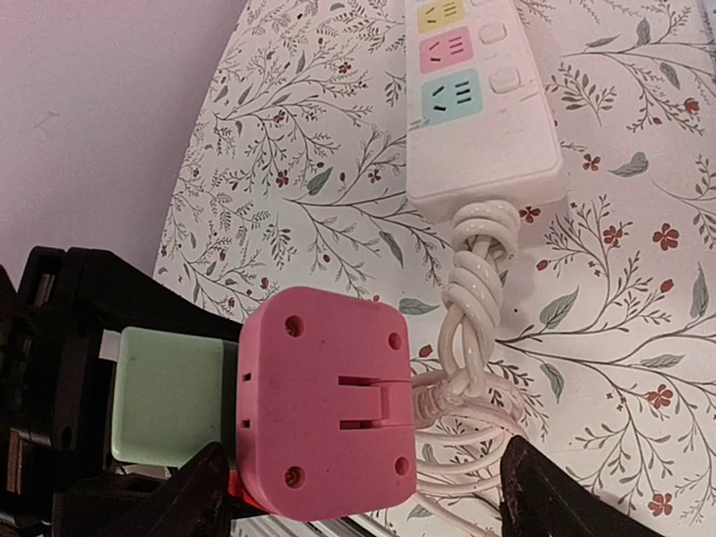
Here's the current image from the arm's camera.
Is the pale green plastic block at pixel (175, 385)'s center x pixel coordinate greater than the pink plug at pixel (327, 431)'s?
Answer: No.
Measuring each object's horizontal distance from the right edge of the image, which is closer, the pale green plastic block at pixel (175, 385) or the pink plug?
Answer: The pink plug.
